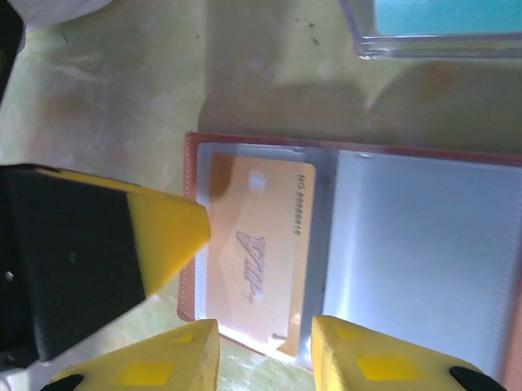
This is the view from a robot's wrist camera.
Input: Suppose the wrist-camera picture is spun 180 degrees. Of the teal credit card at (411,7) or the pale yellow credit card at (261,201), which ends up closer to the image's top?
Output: The pale yellow credit card.
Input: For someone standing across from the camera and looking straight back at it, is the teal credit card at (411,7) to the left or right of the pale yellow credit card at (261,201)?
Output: Left.
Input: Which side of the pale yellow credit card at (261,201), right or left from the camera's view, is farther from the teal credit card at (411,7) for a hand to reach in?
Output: Left.
